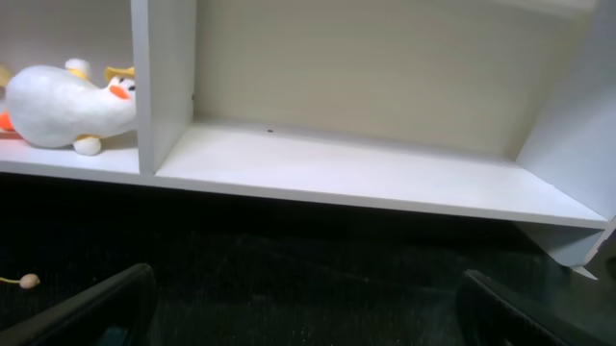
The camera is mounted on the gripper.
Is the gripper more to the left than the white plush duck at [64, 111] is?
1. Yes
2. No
2.

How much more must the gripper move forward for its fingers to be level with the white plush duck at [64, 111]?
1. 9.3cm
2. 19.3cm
2.

